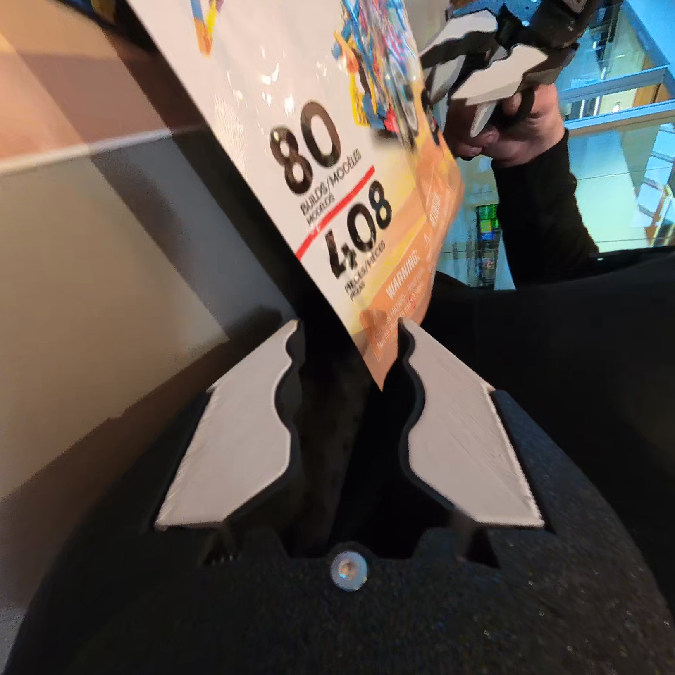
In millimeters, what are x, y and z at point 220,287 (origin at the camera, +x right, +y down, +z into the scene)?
(-48, -20, 144)

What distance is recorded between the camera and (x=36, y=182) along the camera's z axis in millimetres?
91

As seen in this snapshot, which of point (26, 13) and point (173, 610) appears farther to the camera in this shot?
point (26, 13)

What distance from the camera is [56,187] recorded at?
0.095m

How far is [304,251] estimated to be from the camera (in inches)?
4.98

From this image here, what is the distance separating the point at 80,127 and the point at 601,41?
725.6cm

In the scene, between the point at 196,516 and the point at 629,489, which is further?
the point at 629,489

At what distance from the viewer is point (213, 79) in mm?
100

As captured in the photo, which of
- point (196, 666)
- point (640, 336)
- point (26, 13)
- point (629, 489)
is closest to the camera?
point (196, 666)

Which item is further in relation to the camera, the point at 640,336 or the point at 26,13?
the point at 640,336

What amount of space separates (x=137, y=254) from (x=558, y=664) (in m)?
0.137

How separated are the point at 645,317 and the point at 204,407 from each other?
28.4 cm

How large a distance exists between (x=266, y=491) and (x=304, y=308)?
0.136 metres

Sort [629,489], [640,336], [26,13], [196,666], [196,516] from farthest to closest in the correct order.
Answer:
1. [640,336]
2. [629,489]
3. [26,13]
4. [196,516]
5. [196,666]

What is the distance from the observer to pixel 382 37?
182mm

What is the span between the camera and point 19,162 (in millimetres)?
89

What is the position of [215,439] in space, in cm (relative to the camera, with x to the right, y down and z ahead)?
(-2.8, 2.4, 7.9)

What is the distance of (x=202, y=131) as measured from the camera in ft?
0.443

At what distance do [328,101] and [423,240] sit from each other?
0.095m

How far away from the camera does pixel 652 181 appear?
333.3 centimetres

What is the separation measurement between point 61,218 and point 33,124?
0.022 metres

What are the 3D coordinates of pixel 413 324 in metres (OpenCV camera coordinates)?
(0.029, -0.004, 0.124)

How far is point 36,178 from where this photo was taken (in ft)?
0.300
